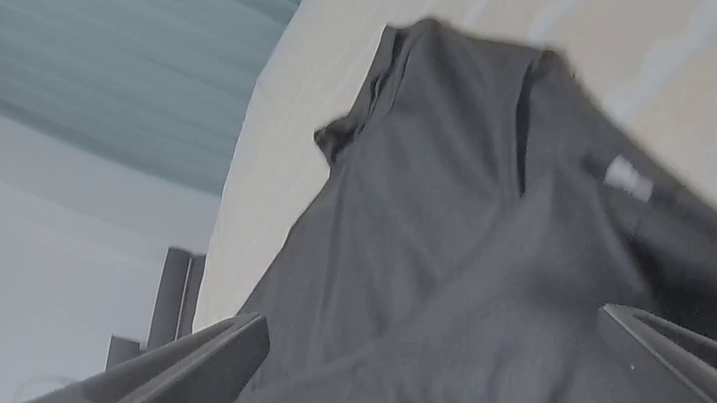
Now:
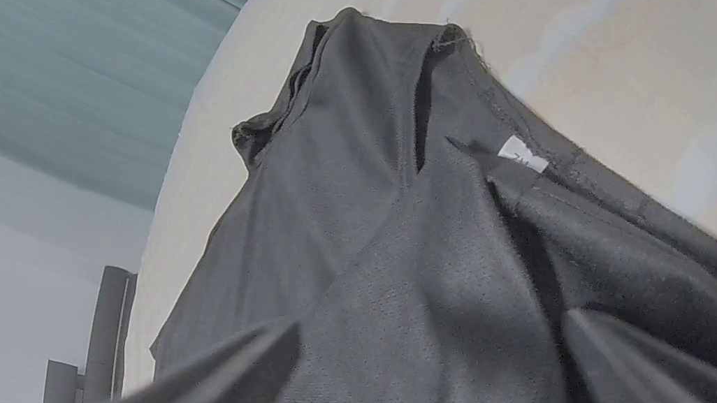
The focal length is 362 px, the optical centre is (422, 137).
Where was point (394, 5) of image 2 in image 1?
[478, 15]
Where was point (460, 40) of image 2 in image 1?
[558, 63]
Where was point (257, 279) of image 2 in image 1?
[346, 277]
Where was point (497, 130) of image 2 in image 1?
[601, 155]
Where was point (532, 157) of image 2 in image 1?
[638, 183]
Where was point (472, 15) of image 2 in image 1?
[567, 36]
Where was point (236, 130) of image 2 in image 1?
[318, 132]
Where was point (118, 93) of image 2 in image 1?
[181, 84]
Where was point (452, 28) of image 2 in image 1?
[550, 52]
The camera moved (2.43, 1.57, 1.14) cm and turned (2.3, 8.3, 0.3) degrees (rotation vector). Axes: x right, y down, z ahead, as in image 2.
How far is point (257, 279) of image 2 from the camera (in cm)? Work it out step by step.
Same point in image 1: (346, 277)
Lens distortion: too large to triangulate
Estimated depth ≈ 23.7 cm
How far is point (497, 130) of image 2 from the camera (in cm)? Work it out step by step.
Same point in image 1: (601, 155)
Lens distortion: too large to triangulate
Estimated depth ≈ 13.9 cm
